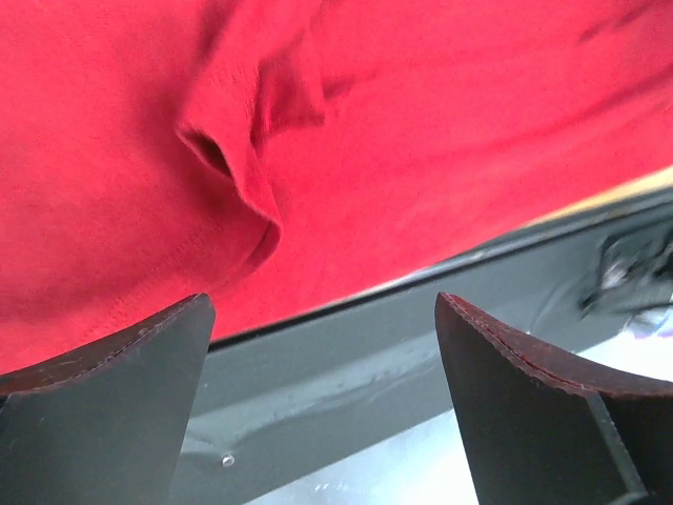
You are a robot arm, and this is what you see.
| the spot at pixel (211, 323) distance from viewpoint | 15.5 cm |
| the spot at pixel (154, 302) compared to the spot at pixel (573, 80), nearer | the spot at pixel (154, 302) |
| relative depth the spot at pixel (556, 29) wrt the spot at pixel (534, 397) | 17.1 cm |
